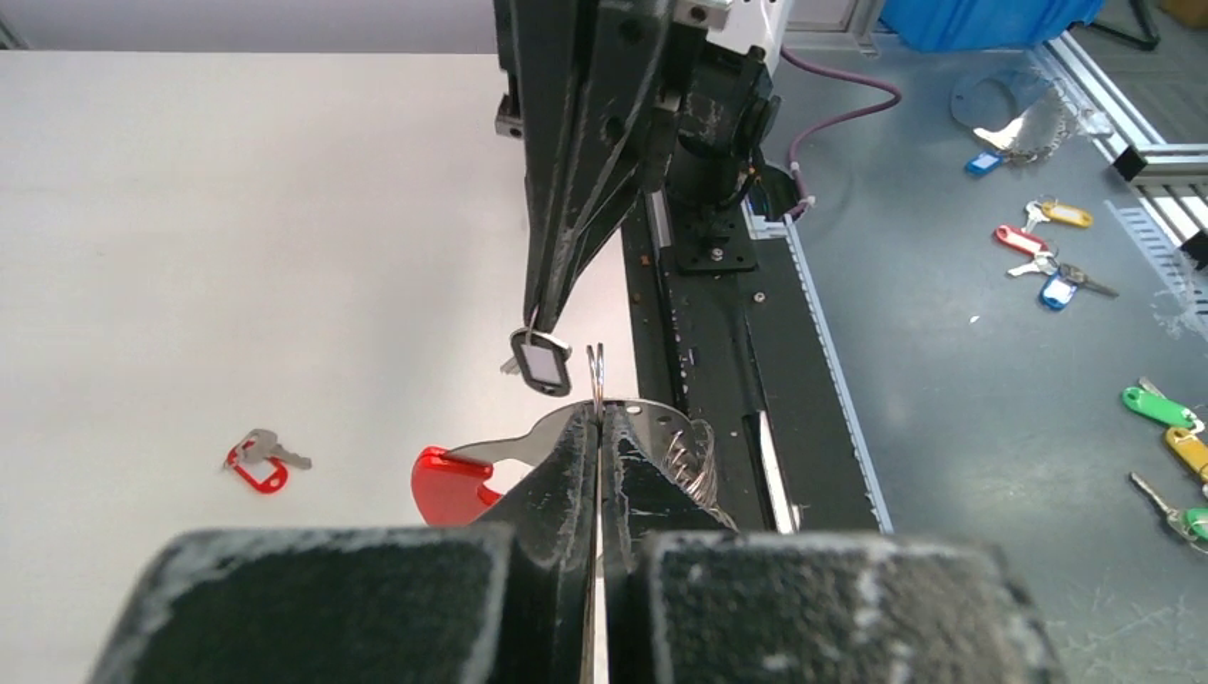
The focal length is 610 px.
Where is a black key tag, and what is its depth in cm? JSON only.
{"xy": [539, 349], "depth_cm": 24.7}
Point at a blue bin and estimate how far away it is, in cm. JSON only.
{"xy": [957, 27], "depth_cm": 71.4}
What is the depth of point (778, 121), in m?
0.66
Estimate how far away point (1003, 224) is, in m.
0.59
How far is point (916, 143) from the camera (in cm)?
65.0
